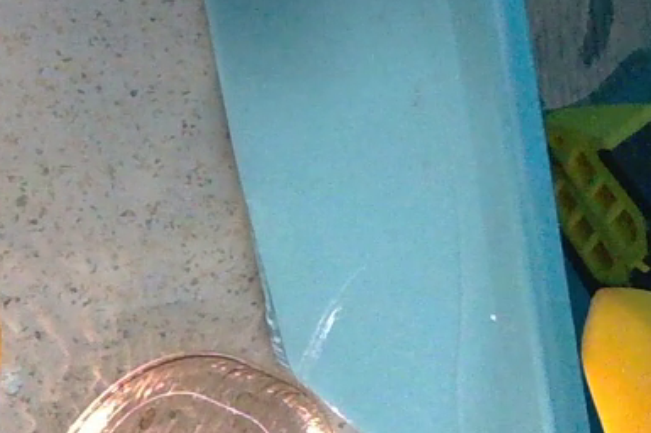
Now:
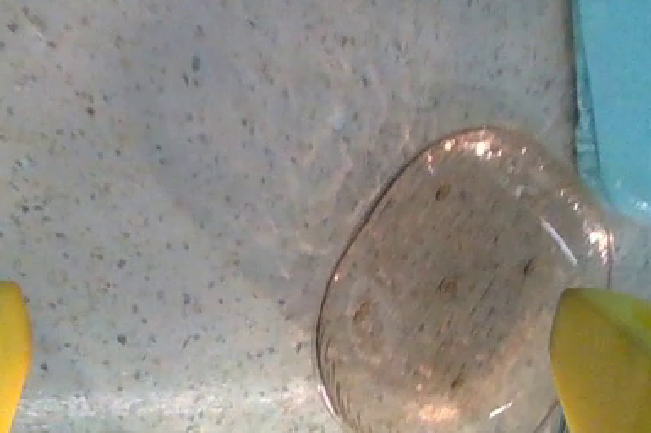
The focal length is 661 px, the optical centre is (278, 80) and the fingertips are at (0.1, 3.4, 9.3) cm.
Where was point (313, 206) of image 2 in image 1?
out of view
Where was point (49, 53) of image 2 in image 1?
out of view
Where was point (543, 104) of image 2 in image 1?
[249, 298]
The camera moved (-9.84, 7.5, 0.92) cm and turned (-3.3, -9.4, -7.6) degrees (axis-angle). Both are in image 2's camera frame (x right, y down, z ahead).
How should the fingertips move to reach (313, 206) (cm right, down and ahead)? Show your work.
Match in image 1: out of view, so can't triangulate
Estimated depth ≈ 26.6 cm
Right of the camera = (x - centre x) * depth / focal length = (313 - 278) * 26.6 / 661 = 1.4 cm
Down from the camera = (y - centre y) * depth / focal length = (206 - 80) * 26.6 / 661 = 5.1 cm
From the fingertips = (right, down, depth) - fingertips = (1.4, 5.1, 26.6) - (0.1, 3.4, 9.3) = (1.3, 1.7, 17.3) cm
Between the fingers? no
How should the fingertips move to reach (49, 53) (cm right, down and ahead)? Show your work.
Match in image 1: out of view, so can't triangulate
Estimated depth ≈ 22.4 cm
Right of the camera = (x - centre x) * depth / focal length = (49 - 278) * 22.4 / 661 = -7.8 cm
Down from the camera = (y - centre y) * depth / focal length = (53 - 80) * 22.4 / 661 = -0.9 cm
From the fingertips = (right, down, depth) - fingertips = (-7.8, -0.9, 22.4) - (0.1, 3.4, 9.3) = (-7.9, -4.3, 13.1) cm
Between the fingers? no
